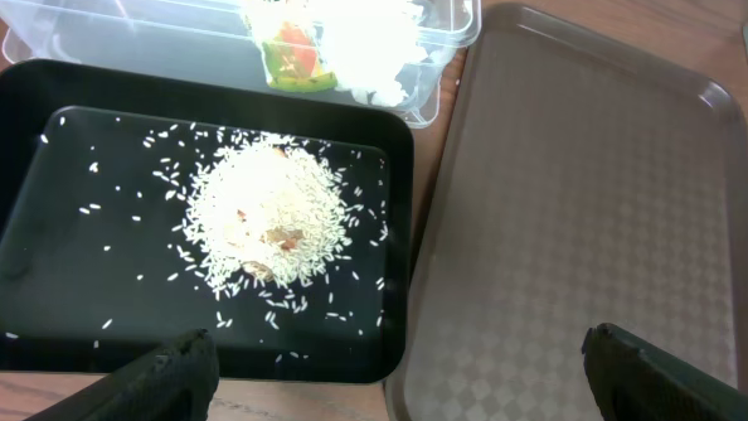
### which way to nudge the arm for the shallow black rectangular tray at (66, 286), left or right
Left.

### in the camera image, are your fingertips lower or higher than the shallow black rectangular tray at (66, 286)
Lower.

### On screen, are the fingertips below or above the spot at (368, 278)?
Below.

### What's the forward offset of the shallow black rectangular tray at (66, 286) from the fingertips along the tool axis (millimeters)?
137 mm.

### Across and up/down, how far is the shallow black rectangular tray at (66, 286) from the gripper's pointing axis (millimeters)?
Left: 212 mm / down: 88 mm.

